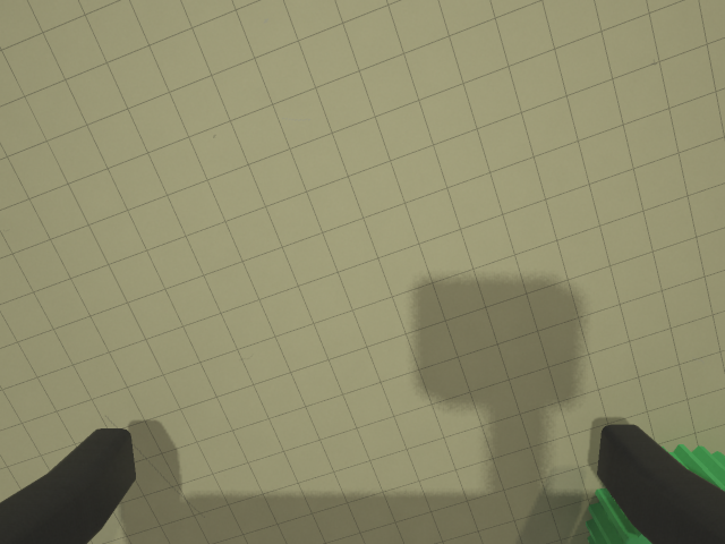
[request] Is point (144, 187) nearer than 2.1 inches to the camera or not?
A) No
B) Yes
[reply] A)
[request] I want to know how far point (77, 164) is from the camera.
A) 4.8 inches
B) 7.1 inches
C) 2.2 inches
D) 3.3 inches
[reply] A)
[request] Could you estimate how far point (565, 523) is from the camera?
A) 19.9 inches
B) 10.7 inches
C) 5.7 inches
[reply] C)
[request] What's the camera's distance to point (581, 138)?
A) 2.6 inches
B) 4.7 inches
[reply] B)
[request] please estimate depth for point (423, 292)
A) 11.1 inches
B) 5.1 inches
[reply] B)
[request] depth from camera for point (329, 475)
A) 5.6 inches
B) 8.8 inches
C) 3.6 inches
[reply] A)
[request] Point (423, 292) to point (77, 164), how far?
A) 2.3 inches
B) 3.3 inches
C) 1.1 inches
D) 1.6 inches
[reply] B)
[request] What distance is point (638, 172) from the camera at?
A) 4.8 inches
B) 3.2 inches
[reply] A)
